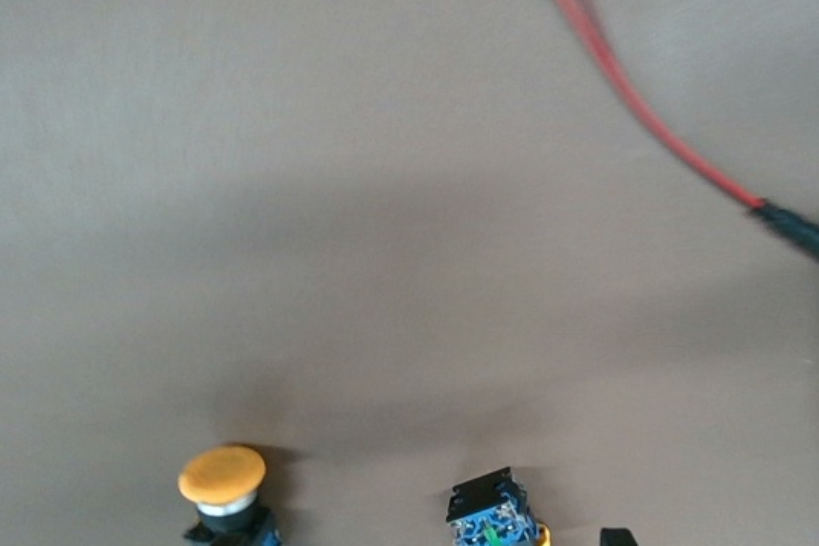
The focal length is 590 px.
distance gripper fingertips→the yellow button near (222, 474)? Tell me briefly.
Close to 0.161 metres.
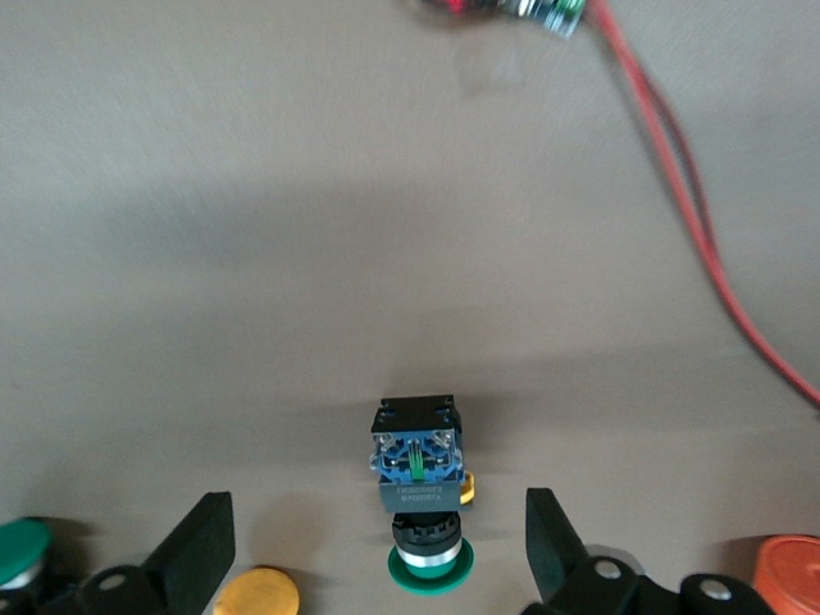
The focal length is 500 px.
distance gripper fingertips→the yellow button near (263, 590)? Tell me briefly.
Close to 0.123 metres.
